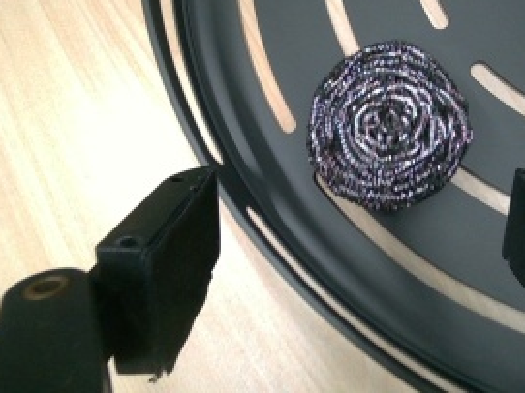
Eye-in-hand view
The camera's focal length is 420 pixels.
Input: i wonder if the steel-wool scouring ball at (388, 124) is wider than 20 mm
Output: Yes.
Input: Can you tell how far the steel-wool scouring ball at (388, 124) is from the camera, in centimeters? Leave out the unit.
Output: 14.2
